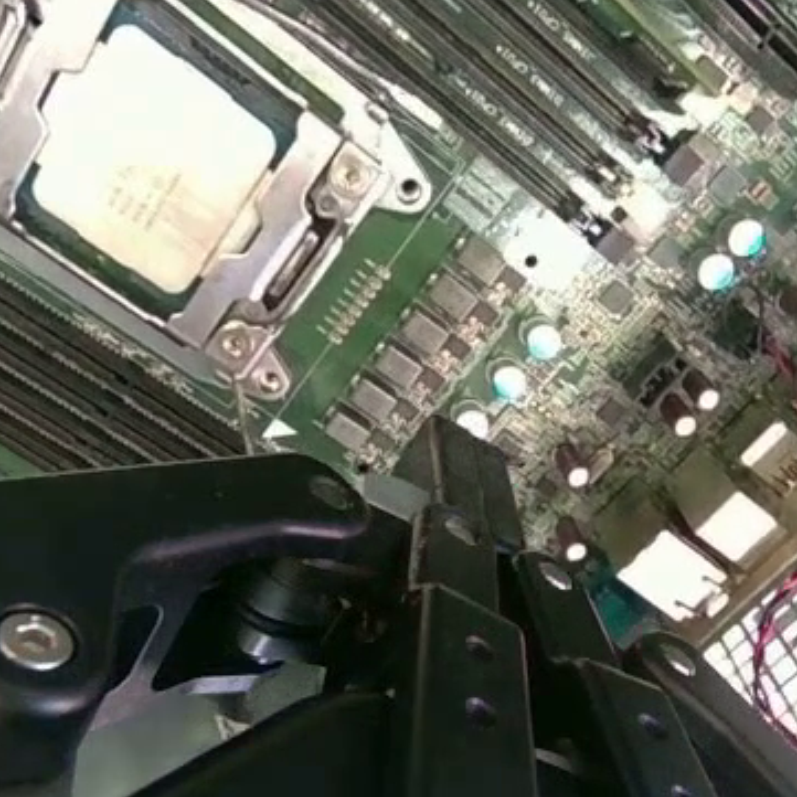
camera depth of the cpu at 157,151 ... 19 centimetres
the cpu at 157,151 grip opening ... 4 centimetres
